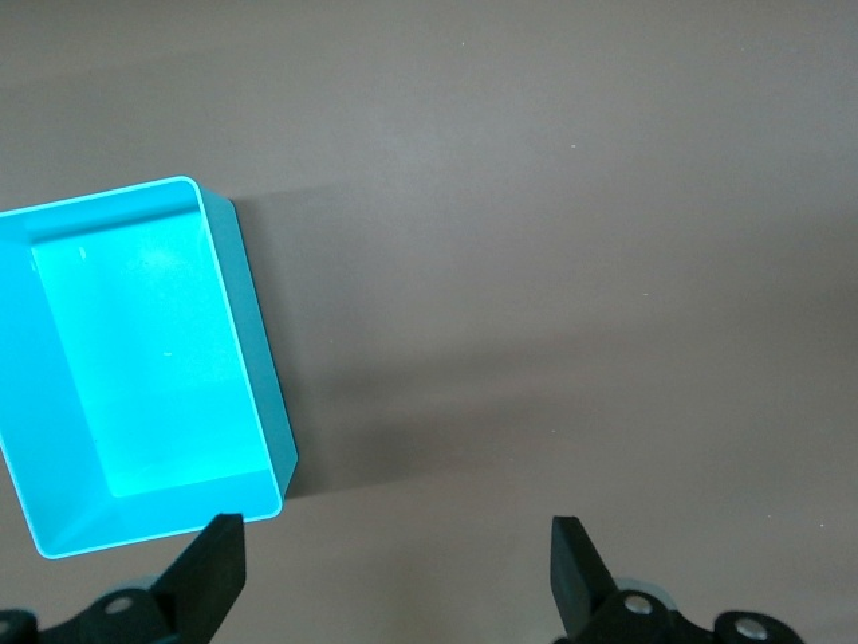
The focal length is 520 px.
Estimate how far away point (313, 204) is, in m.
0.533
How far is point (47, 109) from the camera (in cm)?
51.4
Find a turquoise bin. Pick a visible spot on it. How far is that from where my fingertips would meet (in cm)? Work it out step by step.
Where the fingertips would meet: at (400, 524), depth ≈ 16.4 cm
Turquoise bin: at (144, 423), depth ≈ 57.5 cm
Ahead = object depth - fingertip depth = 57.5 - 16.4 = 41.1 cm
Right of the fingertips ≈ -31.2 cm
Down from the fingertips ≈ 4.4 cm
Distance = √(ahead² + right² + down²) = √(41.1² + (-31.2)² + 4.4²) = 51.8 cm
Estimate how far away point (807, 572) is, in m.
0.617
